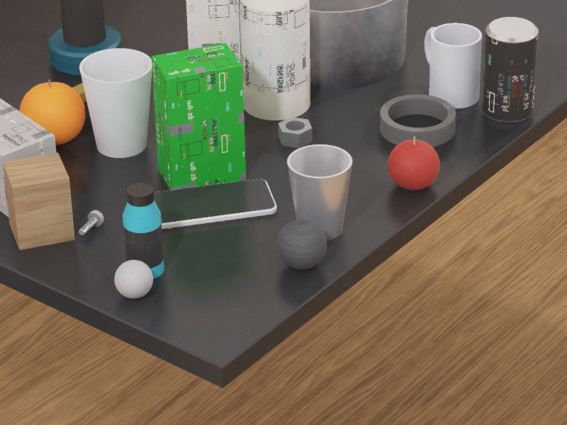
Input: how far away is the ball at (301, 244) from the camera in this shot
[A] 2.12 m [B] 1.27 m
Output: [A]
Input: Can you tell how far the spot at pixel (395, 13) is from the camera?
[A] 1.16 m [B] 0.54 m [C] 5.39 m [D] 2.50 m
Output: [D]
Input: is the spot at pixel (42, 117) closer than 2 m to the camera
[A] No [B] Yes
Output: [A]
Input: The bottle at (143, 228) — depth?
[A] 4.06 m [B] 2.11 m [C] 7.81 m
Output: [B]
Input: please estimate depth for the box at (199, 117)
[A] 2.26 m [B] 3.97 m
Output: [A]
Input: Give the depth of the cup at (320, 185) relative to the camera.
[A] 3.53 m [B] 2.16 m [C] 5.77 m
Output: [B]
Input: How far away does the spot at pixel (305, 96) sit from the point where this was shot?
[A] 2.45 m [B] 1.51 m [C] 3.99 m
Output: [A]
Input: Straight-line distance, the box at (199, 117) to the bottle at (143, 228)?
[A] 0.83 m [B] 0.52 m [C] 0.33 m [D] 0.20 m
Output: [D]
